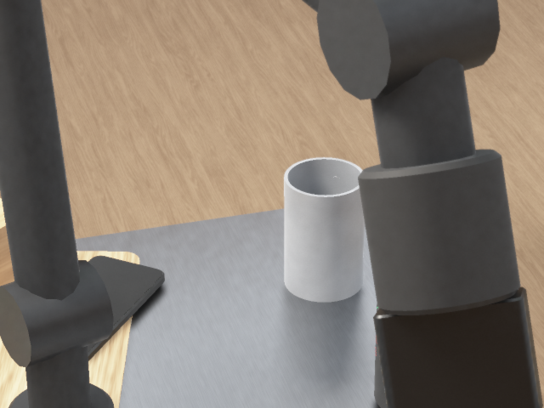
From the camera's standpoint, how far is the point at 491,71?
12.500ft

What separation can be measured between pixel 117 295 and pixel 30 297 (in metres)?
0.265

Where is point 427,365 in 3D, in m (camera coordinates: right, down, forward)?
(0.078, 0.081, 0.921)

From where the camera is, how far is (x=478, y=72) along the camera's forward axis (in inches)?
149.88

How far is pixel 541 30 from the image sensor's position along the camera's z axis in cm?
398.8

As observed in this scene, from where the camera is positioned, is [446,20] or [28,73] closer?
[446,20]

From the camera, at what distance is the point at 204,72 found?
3.814 m

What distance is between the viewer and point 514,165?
3460 millimetres

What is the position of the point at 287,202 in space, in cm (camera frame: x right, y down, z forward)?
(1.3, -0.1, 157.1)

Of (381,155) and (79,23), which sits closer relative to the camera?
(381,155)

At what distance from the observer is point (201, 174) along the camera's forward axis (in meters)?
3.435

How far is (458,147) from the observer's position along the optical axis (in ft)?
2.975

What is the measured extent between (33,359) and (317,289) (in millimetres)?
338

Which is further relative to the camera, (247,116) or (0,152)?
(247,116)

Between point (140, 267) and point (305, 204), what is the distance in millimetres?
173

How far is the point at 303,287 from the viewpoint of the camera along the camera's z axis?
1.595m

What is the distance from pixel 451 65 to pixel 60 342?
52.3 cm

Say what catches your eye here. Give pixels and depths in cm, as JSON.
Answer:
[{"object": "mug", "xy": [323, 229], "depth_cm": 156.0}]
